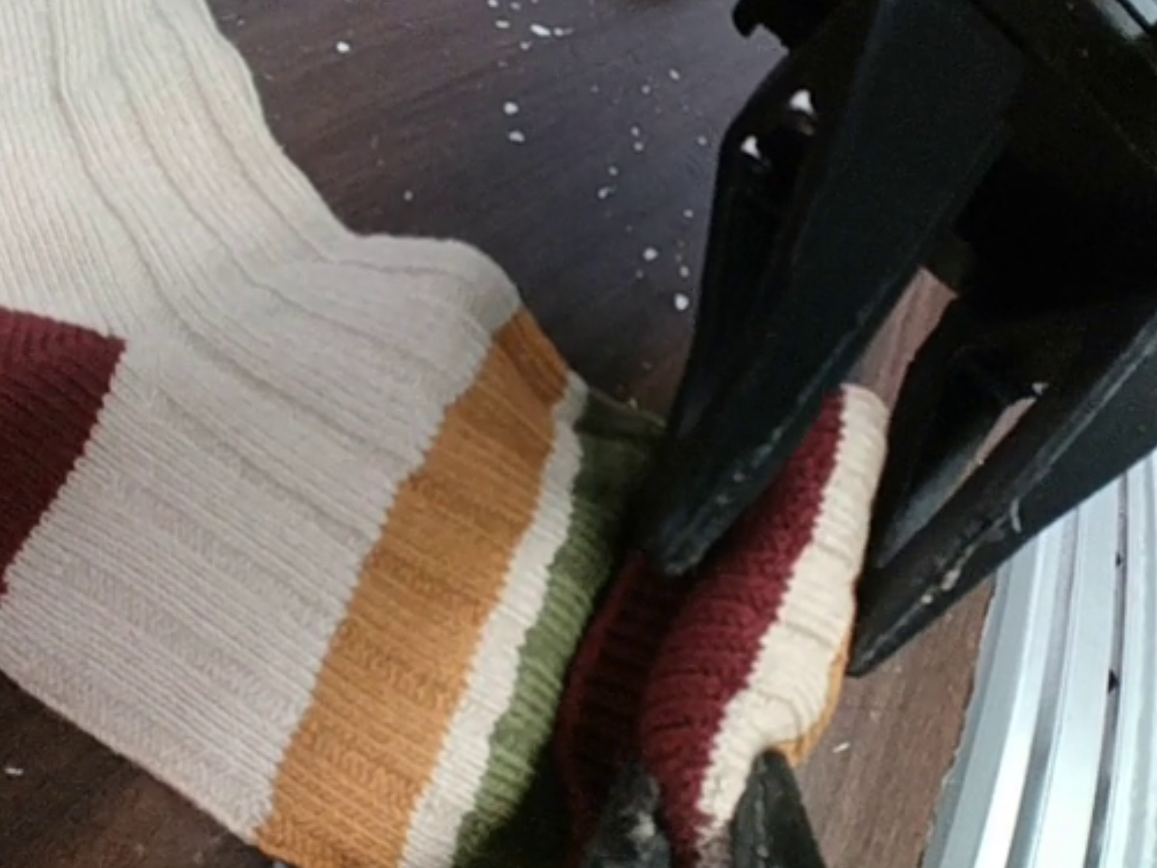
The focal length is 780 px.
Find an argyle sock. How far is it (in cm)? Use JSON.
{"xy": [707, 670], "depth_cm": 8.7}
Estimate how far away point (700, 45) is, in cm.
24.0
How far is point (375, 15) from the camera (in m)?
0.16
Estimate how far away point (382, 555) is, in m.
0.09
